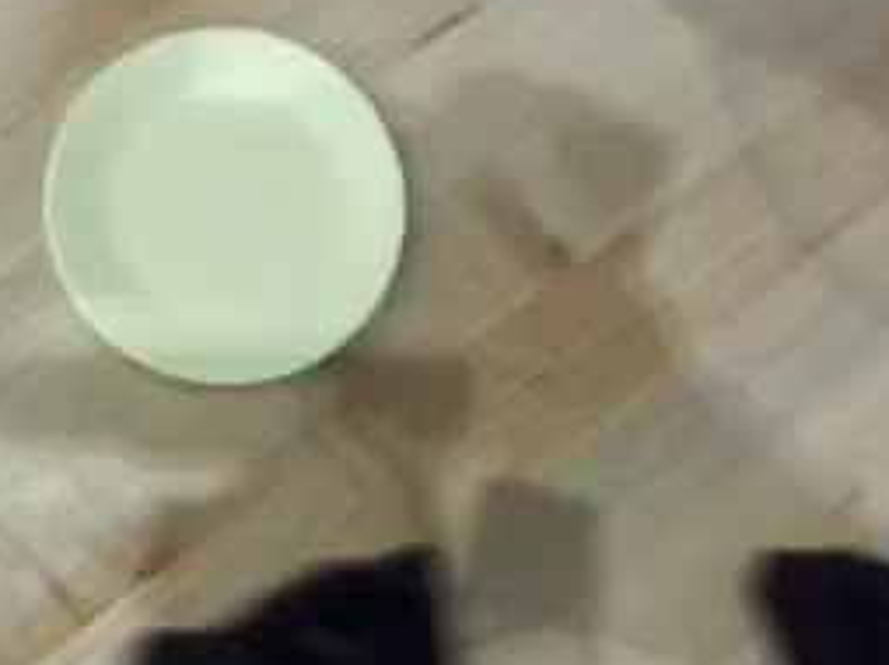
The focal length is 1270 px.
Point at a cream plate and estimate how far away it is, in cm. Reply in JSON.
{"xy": [222, 162], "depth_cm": 41.1}
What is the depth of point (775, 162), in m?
0.436
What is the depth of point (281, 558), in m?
0.414
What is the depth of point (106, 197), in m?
0.407
